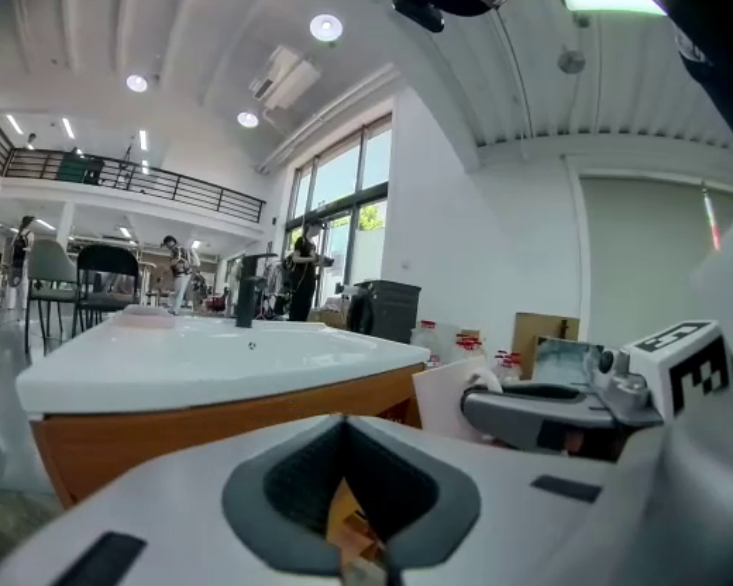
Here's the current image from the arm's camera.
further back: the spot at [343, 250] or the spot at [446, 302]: spot at [343, 250]
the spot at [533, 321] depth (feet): 5.7
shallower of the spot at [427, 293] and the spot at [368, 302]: spot at [368, 302]
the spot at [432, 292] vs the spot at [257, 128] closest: spot at [432, 292]
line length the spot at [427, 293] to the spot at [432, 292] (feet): 0.2
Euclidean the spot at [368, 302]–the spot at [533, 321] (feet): 5.2
